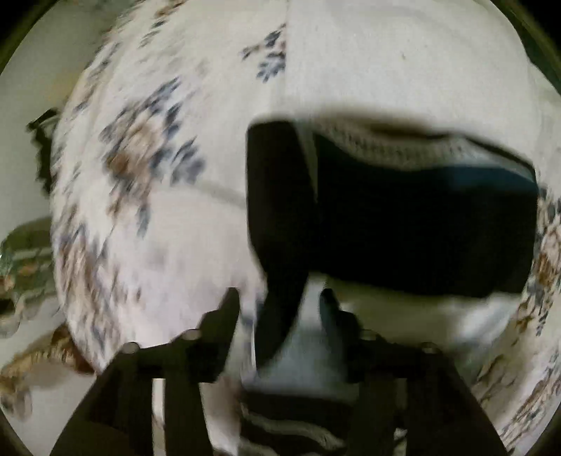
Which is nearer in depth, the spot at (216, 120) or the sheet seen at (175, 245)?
the spot at (216, 120)
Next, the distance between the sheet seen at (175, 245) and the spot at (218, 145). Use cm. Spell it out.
twelve centimetres
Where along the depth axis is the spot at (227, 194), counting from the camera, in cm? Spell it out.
twenty-one centimetres
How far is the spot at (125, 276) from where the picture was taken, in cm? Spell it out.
twenty-seven centimetres
